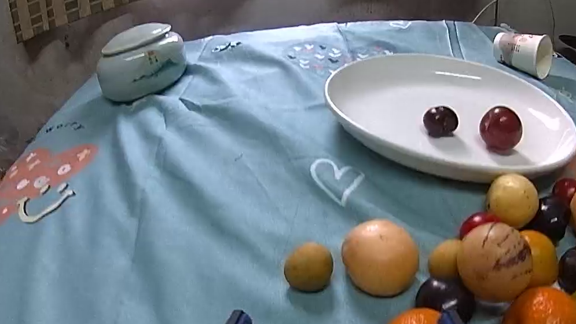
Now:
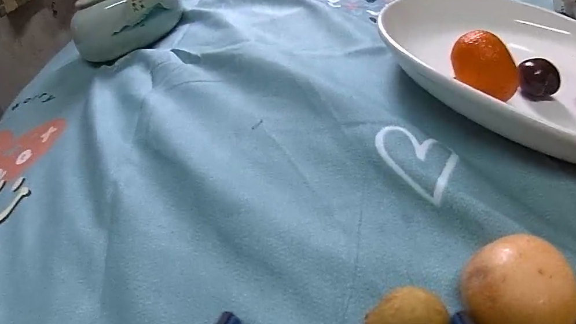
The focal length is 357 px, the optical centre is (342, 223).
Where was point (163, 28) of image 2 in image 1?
[171, 78]
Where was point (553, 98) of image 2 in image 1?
[453, 134]
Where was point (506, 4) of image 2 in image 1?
[434, 61]
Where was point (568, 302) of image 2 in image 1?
[404, 255]
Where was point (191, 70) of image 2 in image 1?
[194, 116]
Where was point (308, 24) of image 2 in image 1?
[282, 82]
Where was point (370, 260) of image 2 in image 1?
[297, 235]
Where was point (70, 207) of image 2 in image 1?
[109, 204]
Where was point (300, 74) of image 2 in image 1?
[270, 124]
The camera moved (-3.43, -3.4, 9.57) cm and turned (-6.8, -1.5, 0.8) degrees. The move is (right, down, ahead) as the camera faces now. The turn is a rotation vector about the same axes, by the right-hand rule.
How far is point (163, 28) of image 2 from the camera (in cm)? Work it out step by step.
In image 1: (171, 78)
Lens distortion: too large to triangulate
Depth ~ 30.7 cm
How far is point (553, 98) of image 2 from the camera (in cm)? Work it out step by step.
In image 1: (453, 134)
Lens distortion: too large to triangulate
Depth ~ 20.5 cm
